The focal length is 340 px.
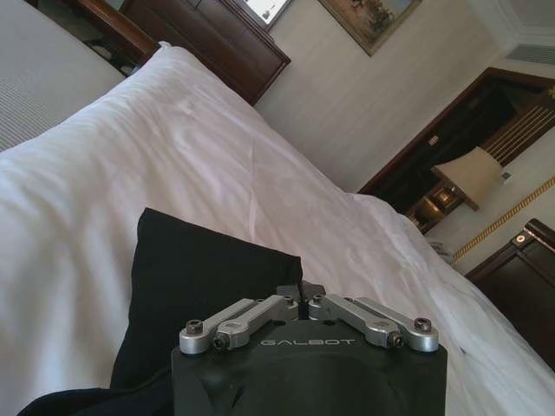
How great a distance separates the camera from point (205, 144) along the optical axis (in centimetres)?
71.4

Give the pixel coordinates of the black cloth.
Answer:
[191,276]

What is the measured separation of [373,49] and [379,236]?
8.069ft

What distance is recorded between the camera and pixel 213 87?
112.5cm

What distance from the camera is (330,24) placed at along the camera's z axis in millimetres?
3004

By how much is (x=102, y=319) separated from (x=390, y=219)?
146.5 centimetres

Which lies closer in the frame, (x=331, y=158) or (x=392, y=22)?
(x=392, y=22)

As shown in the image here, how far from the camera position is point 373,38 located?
10.121 feet

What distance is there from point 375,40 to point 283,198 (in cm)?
289.3

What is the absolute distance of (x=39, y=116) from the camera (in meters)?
0.693

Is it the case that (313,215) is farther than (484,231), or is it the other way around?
(484,231)

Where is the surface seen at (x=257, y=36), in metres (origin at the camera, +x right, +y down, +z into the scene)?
(-0.164, -1.326, 2.558)

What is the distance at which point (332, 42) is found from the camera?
3.072 metres

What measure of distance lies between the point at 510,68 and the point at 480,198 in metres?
1.576

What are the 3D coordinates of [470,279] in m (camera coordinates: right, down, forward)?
(1.212, 0.424, 2.163)

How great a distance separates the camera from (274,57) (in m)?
2.642

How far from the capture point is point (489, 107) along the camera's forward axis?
10.796ft

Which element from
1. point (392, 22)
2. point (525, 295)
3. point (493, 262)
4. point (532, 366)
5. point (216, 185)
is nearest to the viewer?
point (216, 185)
